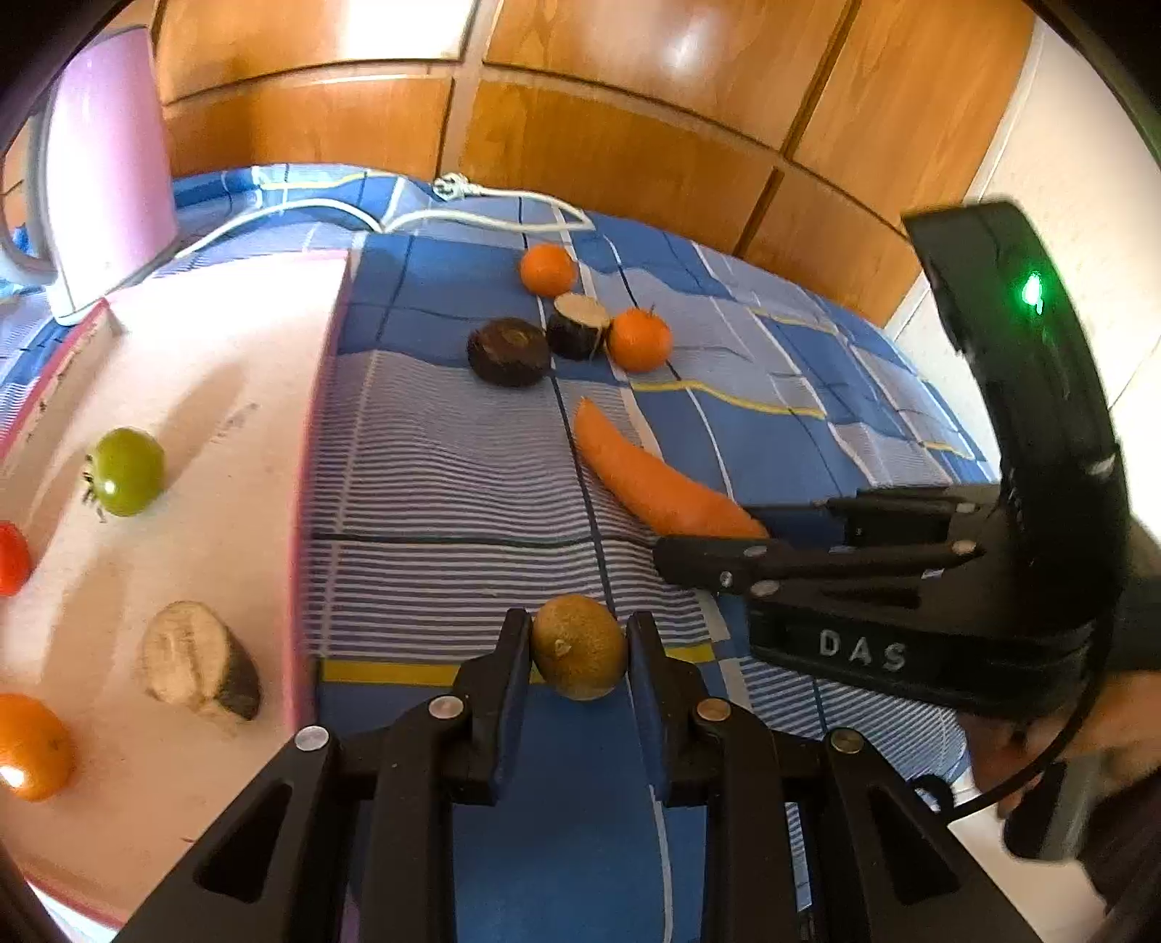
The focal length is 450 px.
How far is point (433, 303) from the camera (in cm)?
23.7
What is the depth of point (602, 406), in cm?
22.0
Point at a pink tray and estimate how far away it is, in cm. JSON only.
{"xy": [218, 378], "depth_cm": 15.4}
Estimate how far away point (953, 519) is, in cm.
10.6
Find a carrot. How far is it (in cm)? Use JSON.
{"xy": [654, 478], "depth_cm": 16.8}
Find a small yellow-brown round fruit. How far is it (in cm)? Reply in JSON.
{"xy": [578, 646], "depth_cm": 10.5}
